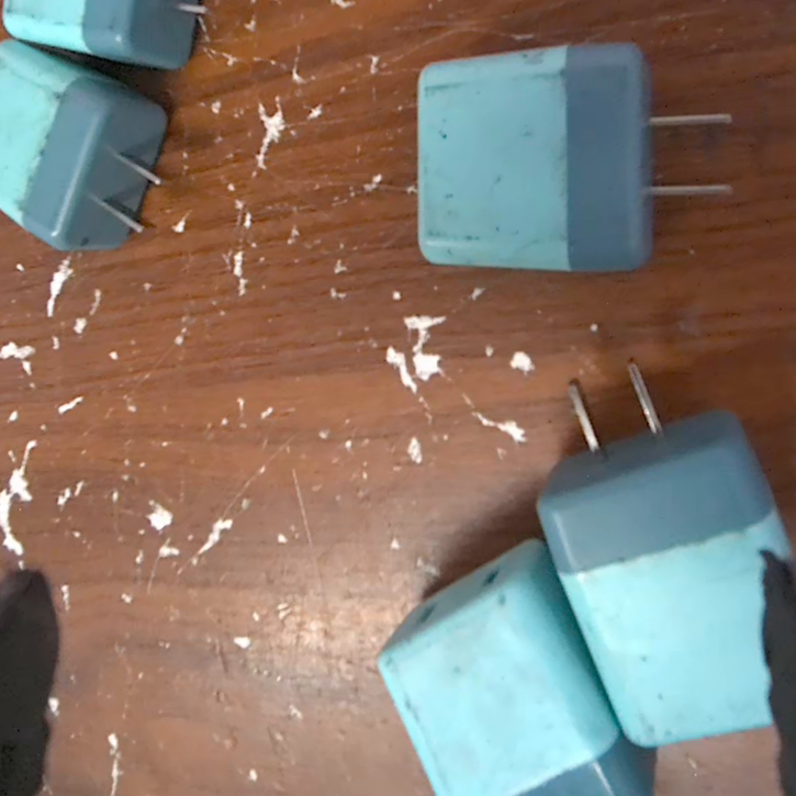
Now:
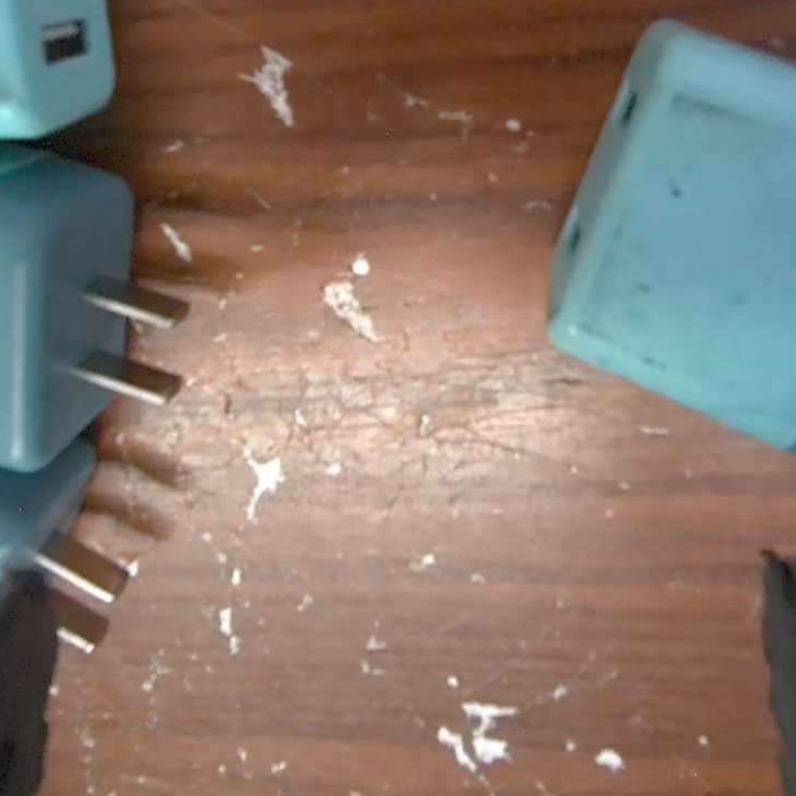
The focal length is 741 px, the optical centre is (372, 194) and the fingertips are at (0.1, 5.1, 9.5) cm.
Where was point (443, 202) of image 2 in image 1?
out of view
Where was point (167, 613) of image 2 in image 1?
[199, 263]
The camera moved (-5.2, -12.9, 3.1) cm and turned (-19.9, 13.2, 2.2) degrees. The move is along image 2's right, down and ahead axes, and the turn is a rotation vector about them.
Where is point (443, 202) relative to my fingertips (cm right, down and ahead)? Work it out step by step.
Match in image 1: out of view, so can't triangulate
Depth by eye: about 11.8 cm
Right of the camera = (x - centre x) * depth / focal length = (443 - 372) * 11.8 / 741 = 1.1 cm
Down from the camera = (y - centre y) * depth / focal length = (202 - 194) * 11.8 / 741 = 0.1 cm
From the fingertips = (right, down, depth) - fingertips = (1.1, 0.1, 11.8) - (0.1, 5.1, 9.5) = (1.0, -5.0, 2.3) cm
Between the fingers? no
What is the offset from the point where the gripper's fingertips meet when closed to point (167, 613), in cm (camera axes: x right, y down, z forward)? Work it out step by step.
Match in image 1: (199, 263)
Lens distortion: small
Without the rotation = (199, 263) rotated by (19.9, -13.2, -2.2) degrees = (-7, 6)
Shift in y = 6 - 613 = -607 px
Pixels from centre = 6 - 194 = -188 px
Depth = (focal length * move down - pixels from centre * move ahead) / shift = (741 * (-12.9) - (-188) * 3.1) / (-607) = (-9558.9 - (-582.8)) / (-607) = -8976.1 / (-607) = 14.8 cm
Right of the camera: about -4.1 cm
Down from the camera: about 7.8 cm
From the fingertips = (right, down, depth) - fingertips = (-4.1, 7.8, 14.8) - (0.1, 5.1, 9.5) = (-4.2, 2.7, 5.3) cm
Between the fingers? no
